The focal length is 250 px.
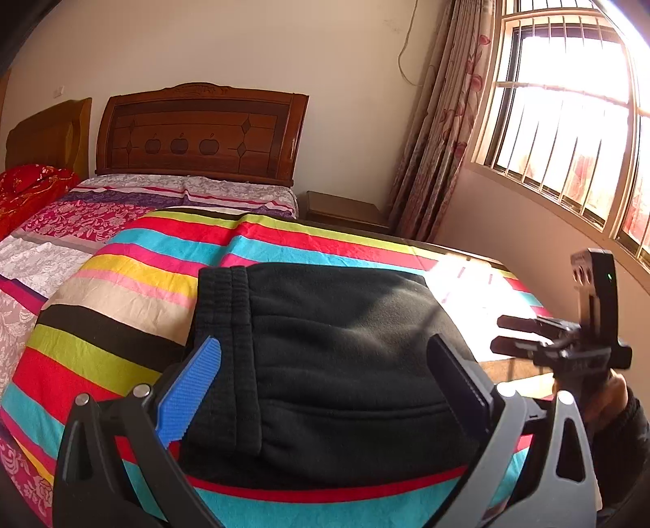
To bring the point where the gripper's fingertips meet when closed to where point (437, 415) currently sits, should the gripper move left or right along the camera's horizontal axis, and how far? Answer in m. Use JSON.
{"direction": "right", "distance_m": 0.094}

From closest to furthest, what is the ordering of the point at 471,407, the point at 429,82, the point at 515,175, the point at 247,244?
the point at 471,407 → the point at 247,244 → the point at 515,175 → the point at 429,82

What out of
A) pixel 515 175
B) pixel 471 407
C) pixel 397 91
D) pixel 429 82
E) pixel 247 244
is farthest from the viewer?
pixel 397 91

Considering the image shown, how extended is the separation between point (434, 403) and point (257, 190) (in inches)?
53.64

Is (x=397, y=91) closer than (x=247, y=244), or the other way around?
(x=247, y=244)

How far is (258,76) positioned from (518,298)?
1684mm

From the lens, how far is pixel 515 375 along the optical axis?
0.287 meters

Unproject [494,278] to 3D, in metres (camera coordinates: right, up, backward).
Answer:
(0.471, -0.026, -0.573)

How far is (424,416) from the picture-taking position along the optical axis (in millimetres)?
163

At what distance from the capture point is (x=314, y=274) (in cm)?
28.2

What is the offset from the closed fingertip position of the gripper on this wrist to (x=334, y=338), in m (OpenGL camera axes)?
(0.011, -0.027, -0.087)

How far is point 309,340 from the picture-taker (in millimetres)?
208

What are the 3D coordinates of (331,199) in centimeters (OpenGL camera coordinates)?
(5.5, 43.3, -153.6)

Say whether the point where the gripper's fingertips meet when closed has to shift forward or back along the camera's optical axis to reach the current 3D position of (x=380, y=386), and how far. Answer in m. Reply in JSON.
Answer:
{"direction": "forward", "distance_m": 0.056}

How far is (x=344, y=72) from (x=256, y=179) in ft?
2.911

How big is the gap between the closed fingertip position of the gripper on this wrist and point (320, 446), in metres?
0.079

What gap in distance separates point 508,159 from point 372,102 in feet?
2.945

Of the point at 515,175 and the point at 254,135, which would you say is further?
the point at 254,135

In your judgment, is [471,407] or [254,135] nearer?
[471,407]

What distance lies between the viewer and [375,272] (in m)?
0.330

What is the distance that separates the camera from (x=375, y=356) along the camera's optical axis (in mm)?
215

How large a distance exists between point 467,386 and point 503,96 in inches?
59.57

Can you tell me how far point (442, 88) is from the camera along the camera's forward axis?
103.5 cm

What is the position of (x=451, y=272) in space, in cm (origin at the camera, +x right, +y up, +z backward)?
(29.7, -0.9, -52.9)

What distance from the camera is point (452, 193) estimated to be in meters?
1.181

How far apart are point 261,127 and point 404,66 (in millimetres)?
1031

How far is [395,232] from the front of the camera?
1.499 metres
